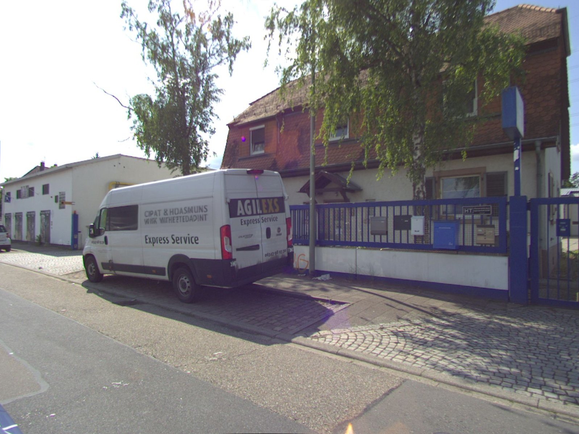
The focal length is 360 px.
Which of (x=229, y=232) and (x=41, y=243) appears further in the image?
(x=41, y=243)

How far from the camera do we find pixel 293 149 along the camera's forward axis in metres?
15.8

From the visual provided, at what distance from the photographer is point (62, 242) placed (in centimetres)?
2045

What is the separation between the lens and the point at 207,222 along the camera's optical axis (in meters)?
6.42

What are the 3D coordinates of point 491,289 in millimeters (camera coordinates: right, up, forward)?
(3821, -1333, 7099)

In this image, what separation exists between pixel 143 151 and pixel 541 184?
13604 millimetres

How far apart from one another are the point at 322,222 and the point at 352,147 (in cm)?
524

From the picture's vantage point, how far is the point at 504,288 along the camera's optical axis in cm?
696

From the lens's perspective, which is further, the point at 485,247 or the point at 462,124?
the point at 462,124

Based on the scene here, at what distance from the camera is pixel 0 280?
32.9ft

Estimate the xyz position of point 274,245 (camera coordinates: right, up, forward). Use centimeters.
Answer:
(-32, -56, 737)

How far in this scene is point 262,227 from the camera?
708 centimetres

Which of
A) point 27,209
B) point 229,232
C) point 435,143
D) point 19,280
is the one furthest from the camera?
point 27,209

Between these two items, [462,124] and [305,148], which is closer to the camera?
[462,124]

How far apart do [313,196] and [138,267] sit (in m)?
4.56

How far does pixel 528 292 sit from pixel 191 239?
20.2 feet

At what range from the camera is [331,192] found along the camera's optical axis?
45.1ft

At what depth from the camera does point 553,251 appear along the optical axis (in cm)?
672

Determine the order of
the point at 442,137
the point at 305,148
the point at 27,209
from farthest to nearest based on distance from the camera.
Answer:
1. the point at 27,209
2. the point at 305,148
3. the point at 442,137

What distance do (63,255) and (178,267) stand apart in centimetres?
1390

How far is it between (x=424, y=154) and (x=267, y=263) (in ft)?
15.0

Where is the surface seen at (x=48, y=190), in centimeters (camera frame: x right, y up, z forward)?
(-1532, 163, 2203)

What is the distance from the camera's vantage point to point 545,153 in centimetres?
1031
